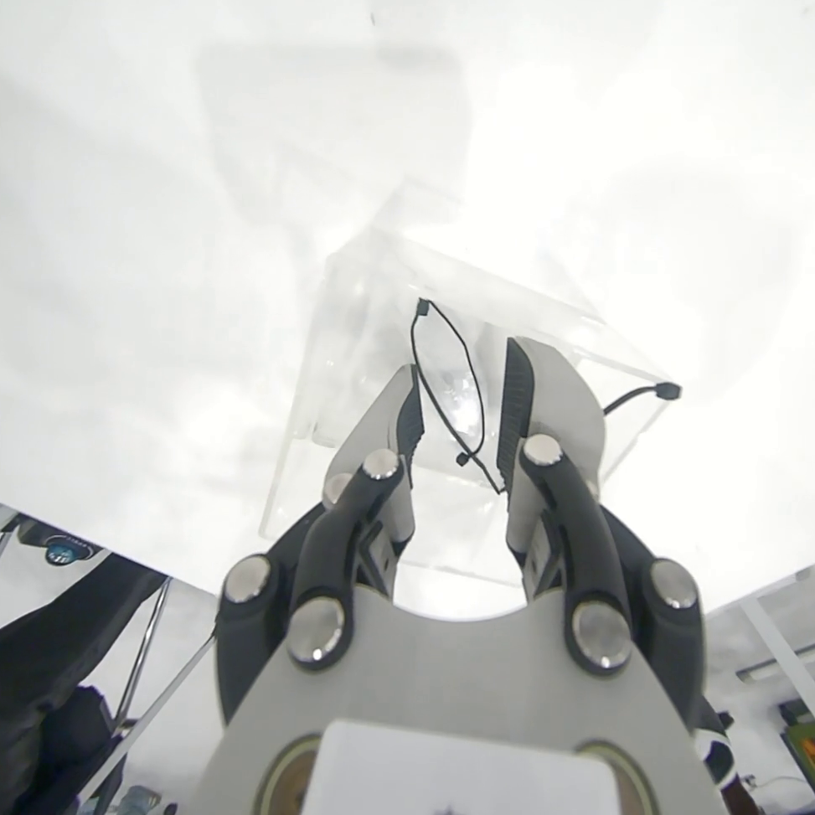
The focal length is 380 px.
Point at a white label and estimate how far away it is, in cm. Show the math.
Pixel: (379, 780)
Endpoints: (312, 778), (614, 778)
Span in the image = 614 - 312 = 302 px
True span: about 3.7 cm
Depth = focal length * true span / span in the image = 380 * 3.7 / 302 = 4.7 cm
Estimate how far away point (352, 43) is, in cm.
9.5
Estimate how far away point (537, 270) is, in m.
0.127
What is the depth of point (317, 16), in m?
0.092
